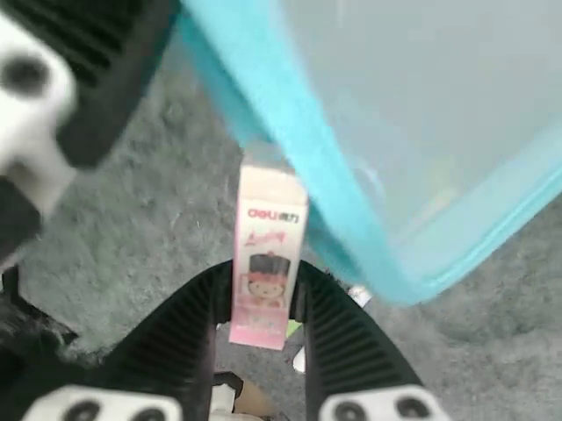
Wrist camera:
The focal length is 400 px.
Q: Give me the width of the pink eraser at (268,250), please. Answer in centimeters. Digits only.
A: 1.8
